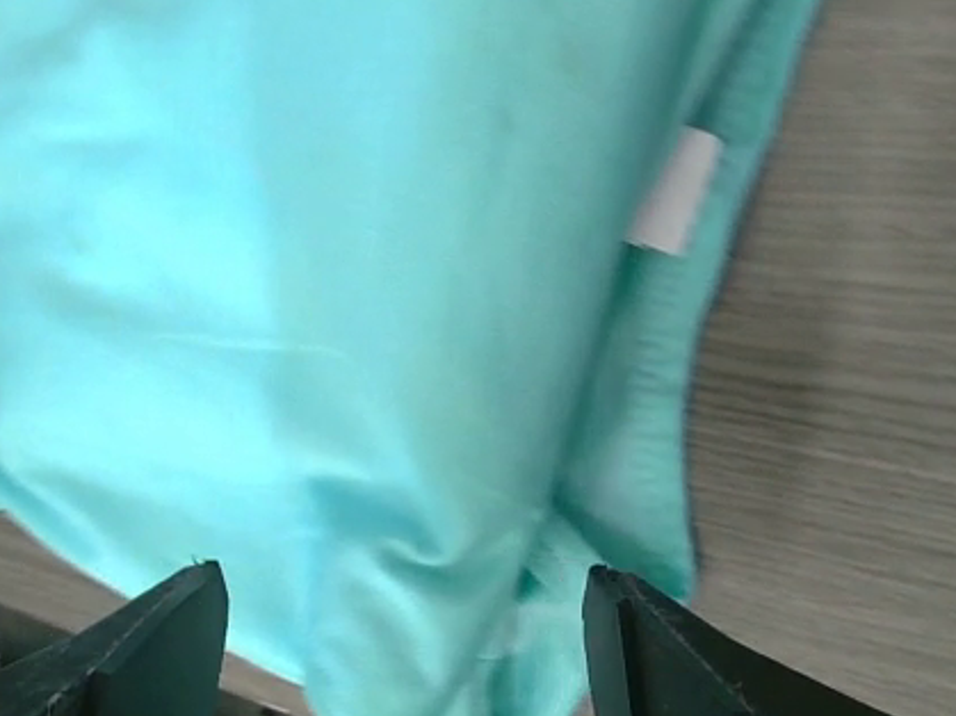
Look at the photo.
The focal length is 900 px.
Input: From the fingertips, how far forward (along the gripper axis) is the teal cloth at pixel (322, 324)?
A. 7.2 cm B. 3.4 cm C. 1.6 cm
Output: A.
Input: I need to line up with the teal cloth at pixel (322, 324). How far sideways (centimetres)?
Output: 1.9 cm left
